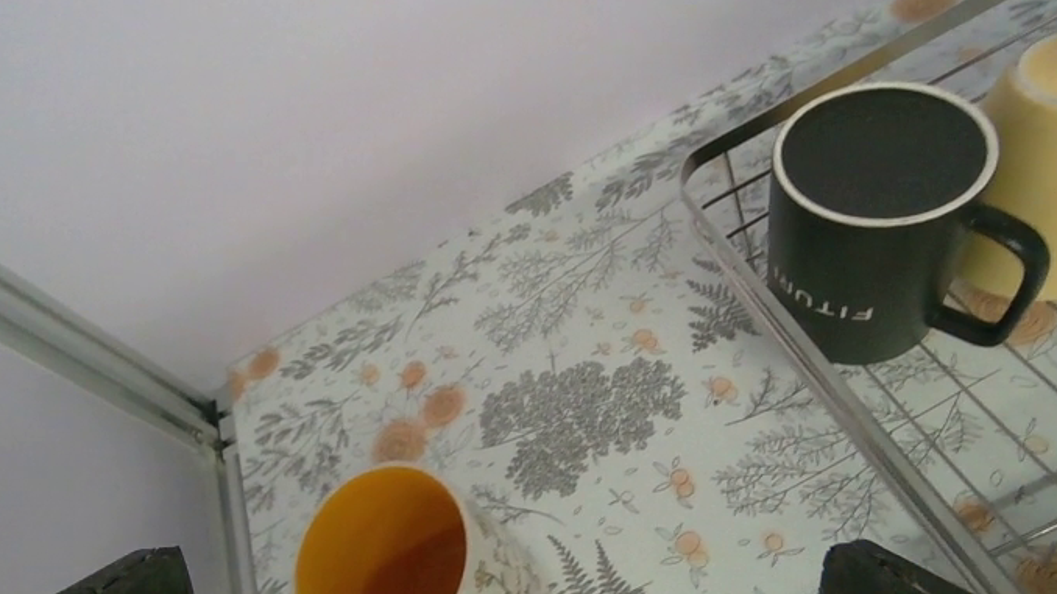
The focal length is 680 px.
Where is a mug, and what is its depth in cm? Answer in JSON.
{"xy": [886, 147], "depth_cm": 27.9}
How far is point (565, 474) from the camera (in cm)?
40.4
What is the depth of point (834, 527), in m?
0.336
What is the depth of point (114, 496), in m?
0.451
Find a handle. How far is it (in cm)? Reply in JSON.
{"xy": [992, 223], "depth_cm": 26.5}
